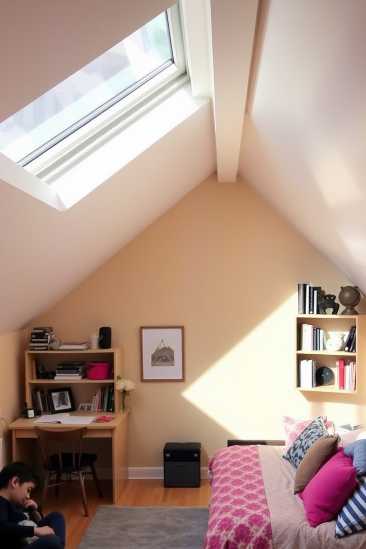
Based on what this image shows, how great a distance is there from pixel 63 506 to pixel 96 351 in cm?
142

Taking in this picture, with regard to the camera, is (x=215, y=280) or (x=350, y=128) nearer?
(x=350, y=128)

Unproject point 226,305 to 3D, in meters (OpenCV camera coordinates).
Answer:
(0.43, 0.31, 5.87)

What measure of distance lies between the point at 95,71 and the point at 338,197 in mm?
1546

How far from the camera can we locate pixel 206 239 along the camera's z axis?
591 cm

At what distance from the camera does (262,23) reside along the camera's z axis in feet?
8.70

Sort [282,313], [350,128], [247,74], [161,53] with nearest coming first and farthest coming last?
[350,128] < [247,74] < [161,53] < [282,313]

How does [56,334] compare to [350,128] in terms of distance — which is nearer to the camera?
[350,128]

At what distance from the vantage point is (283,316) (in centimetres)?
581

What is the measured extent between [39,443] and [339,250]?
3004mm

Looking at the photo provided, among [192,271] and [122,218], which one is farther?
[192,271]

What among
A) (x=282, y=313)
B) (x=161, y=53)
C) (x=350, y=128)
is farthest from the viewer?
(x=282, y=313)

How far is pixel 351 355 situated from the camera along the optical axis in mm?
5377

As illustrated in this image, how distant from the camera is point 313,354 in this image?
548 cm

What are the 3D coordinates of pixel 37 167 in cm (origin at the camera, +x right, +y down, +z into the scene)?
(-87, -64, 359)

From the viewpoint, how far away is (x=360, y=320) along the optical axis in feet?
17.3

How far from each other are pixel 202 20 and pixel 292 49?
2.71ft

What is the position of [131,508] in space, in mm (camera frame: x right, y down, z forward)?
(-448, 2036, 5067)

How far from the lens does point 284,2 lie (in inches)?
89.5

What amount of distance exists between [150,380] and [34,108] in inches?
132

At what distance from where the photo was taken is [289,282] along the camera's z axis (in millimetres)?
5816

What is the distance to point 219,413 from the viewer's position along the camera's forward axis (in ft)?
19.2

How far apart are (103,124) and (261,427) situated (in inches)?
133
